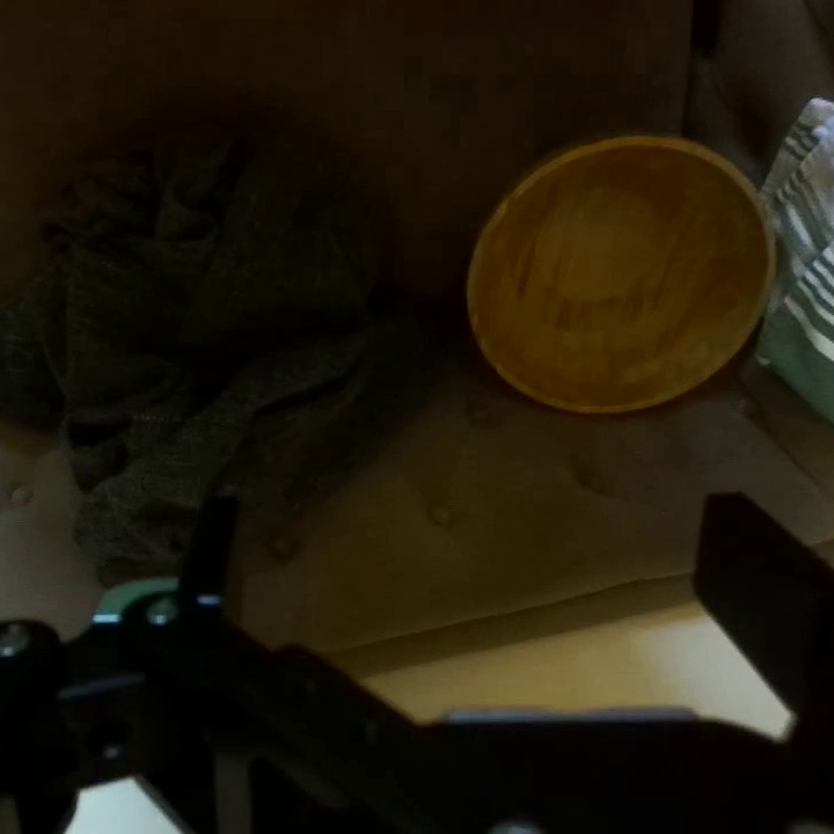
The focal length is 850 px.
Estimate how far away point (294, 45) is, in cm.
75.4
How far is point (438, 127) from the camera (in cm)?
82.0
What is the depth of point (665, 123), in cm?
85.3
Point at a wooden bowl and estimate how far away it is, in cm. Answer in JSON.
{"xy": [622, 262], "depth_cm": 84.1}
